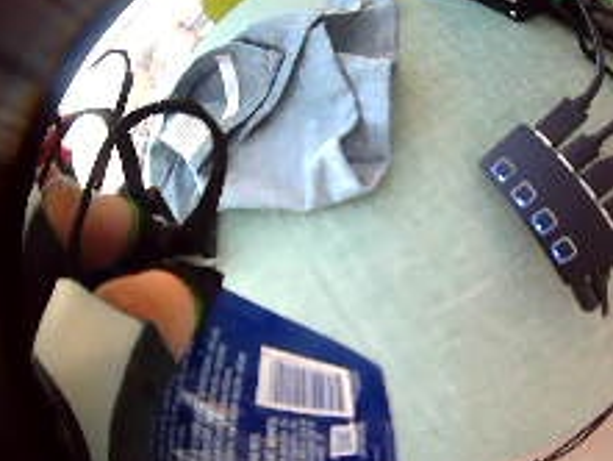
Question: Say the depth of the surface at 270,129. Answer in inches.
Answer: around 7.9 in

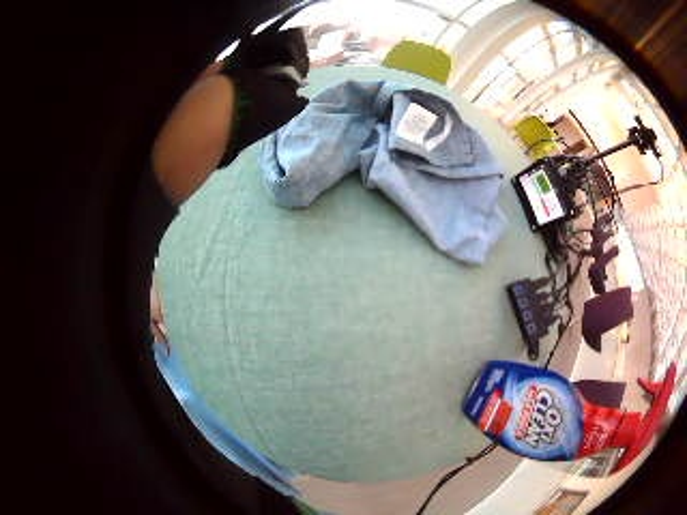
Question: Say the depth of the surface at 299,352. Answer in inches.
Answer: around 4.8 in

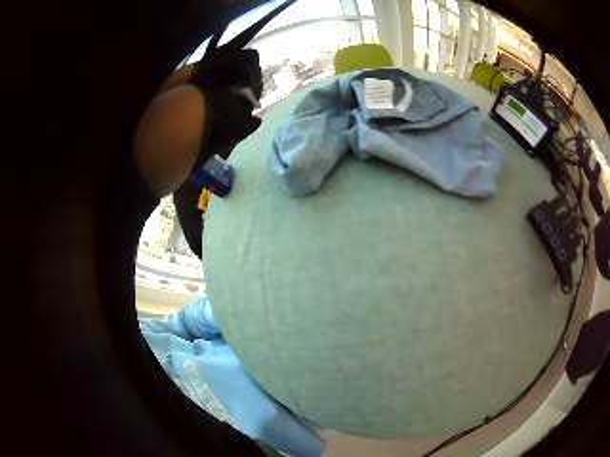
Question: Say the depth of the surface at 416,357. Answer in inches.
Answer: around 4.1 in

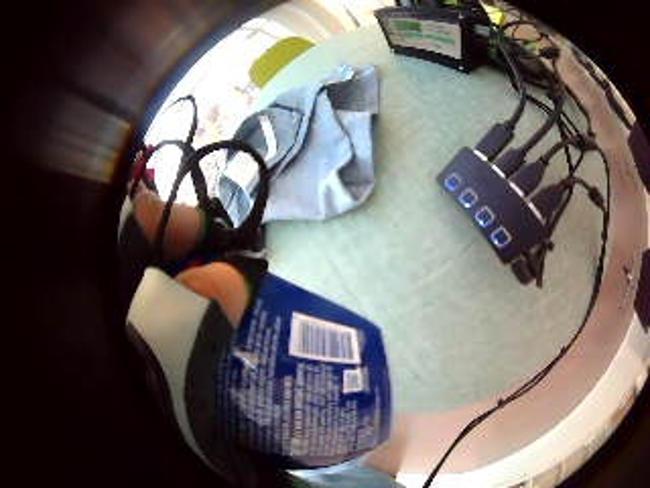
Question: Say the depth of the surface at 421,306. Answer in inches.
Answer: around 6.1 in

